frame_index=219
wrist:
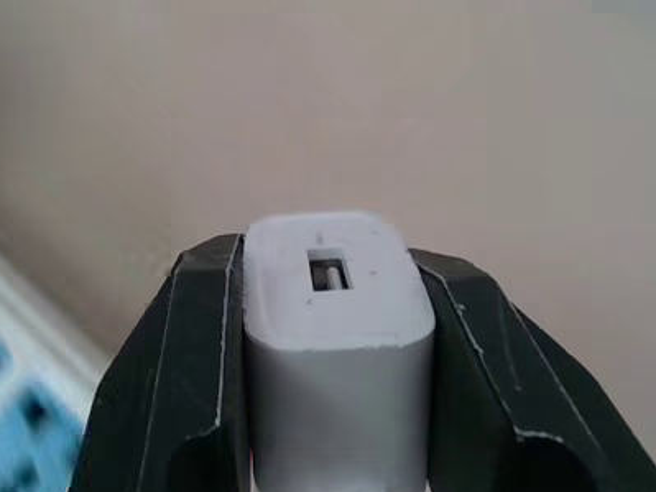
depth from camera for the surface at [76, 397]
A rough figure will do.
approx. 16 cm
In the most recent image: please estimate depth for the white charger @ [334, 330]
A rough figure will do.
approx. 8 cm
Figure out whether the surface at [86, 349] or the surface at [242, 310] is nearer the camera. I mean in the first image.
the surface at [242, 310]
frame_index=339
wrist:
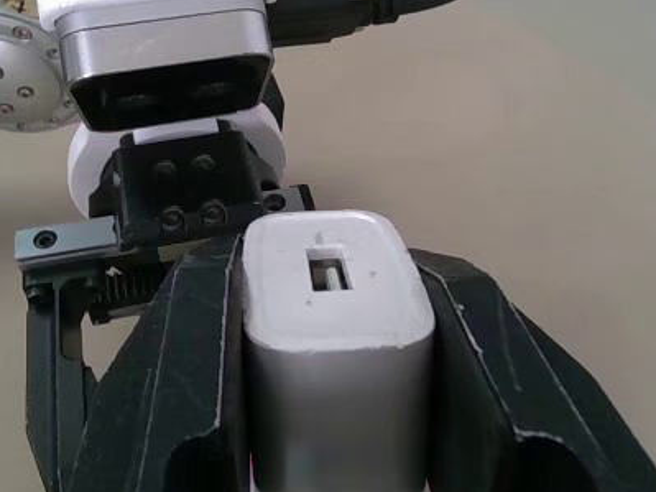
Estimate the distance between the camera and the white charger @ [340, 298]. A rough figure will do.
approx. 8 cm
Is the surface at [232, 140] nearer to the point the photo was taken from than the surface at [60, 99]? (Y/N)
Y
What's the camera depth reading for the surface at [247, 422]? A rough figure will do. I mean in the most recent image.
approx. 8 cm
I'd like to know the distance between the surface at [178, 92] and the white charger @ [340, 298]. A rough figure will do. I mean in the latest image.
approx. 8 cm
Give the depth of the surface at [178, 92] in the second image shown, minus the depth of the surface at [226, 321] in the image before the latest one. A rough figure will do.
6 cm
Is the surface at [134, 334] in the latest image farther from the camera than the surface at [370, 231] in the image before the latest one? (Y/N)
N
